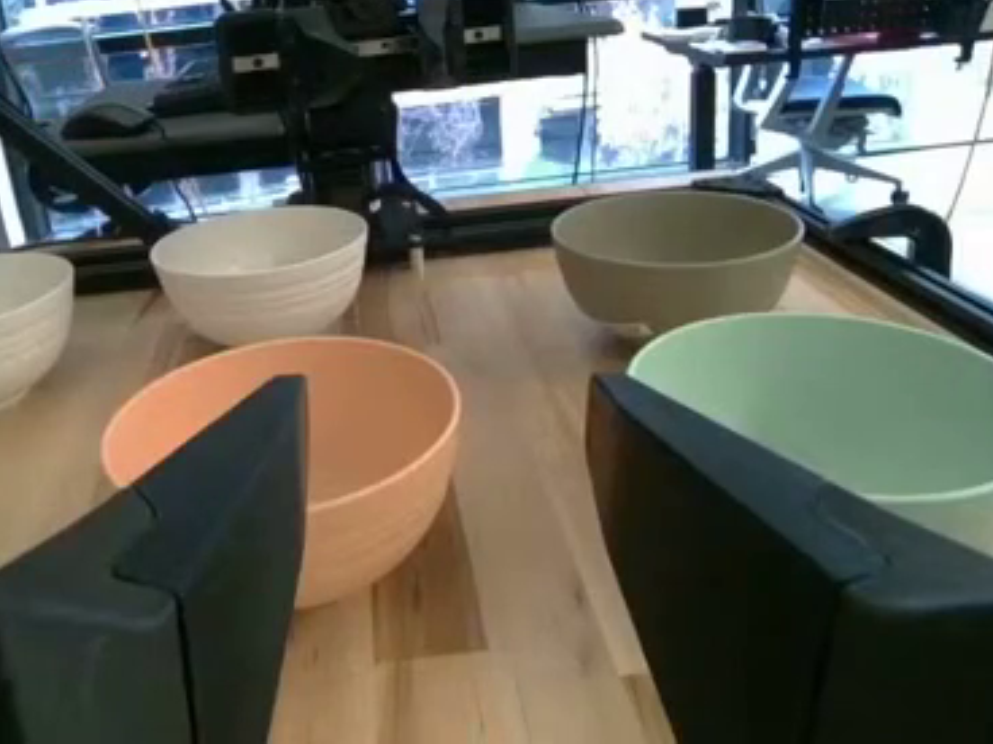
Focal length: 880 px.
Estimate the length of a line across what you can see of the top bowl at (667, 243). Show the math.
Physical size ≈ 13.4 cm
Edge pixels: (559, 261), (794, 261)
Size in the image = 794 - 559 = 235 px
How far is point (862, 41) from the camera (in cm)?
229.6
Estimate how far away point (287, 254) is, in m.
0.67
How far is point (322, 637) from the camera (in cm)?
35.1
